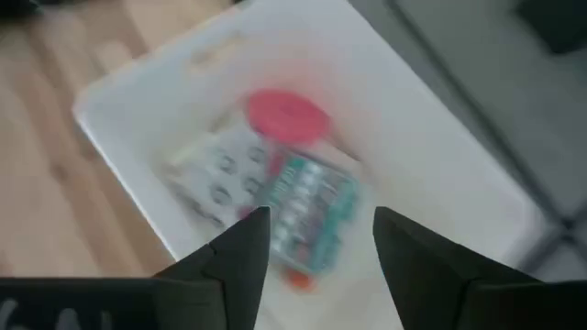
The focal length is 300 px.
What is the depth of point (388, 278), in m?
0.094
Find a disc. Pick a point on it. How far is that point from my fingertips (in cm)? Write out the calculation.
Where the fingertips would meet: pixel (323, 218), depth ≈ 10.9 cm
Disc: pixel (286, 115), depth ≈ 46.0 cm
Ahead = object depth − fingertip depth = 46.0 − 10.9 = 35.1 cm
Right of the fingertips ≈ -2.3 cm
Down from the fingertips ≈ -10.0 cm
Distance = √(ahead² + right² + down²) = √(35.1² + (-2.3)² + (-10.0)²) = 36.6 cm
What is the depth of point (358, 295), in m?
0.459
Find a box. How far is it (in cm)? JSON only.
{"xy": [312, 205], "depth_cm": 43.5}
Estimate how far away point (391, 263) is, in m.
0.092
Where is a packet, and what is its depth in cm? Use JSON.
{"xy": [218, 174], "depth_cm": 47.2}
